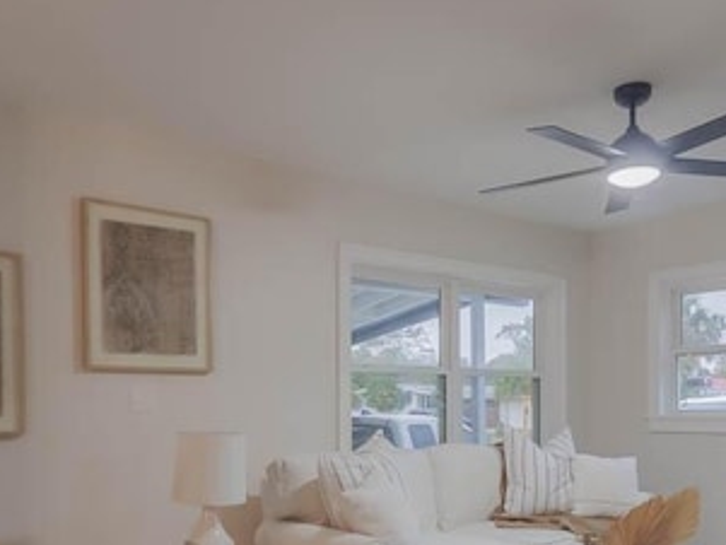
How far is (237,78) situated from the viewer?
10.4ft

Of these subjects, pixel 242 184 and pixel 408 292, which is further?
pixel 408 292

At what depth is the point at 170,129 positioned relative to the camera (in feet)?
12.3

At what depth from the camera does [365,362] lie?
4.57 metres

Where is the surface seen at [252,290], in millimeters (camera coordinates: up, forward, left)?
(-112, 3997, 578)

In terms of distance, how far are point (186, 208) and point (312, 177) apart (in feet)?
2.59

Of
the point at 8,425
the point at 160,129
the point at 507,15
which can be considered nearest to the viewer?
the point at 507,15

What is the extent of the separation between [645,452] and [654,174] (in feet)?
8.99

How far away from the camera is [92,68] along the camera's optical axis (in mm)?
3100

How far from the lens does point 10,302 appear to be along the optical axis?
10.7ft

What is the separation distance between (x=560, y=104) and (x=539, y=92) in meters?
0.17

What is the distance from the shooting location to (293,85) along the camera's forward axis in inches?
126

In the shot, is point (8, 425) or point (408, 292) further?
point (408, 292)

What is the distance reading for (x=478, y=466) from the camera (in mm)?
4137

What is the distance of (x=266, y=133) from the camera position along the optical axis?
3.76 meters

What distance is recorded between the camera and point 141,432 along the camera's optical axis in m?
3.54

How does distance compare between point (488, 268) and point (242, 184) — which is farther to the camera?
point (488, 268)

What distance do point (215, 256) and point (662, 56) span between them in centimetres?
227

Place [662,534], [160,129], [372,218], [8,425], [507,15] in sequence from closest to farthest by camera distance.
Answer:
[662,534] → [507,15] → [8,425] → [160,129] → [372,218]

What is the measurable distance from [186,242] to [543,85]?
1.85 meters

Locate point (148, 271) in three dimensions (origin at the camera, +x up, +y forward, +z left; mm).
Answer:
(-12, 3646, 1013)

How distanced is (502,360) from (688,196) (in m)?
1.65

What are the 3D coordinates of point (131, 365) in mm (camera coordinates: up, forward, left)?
(-449, 3527, 1075)
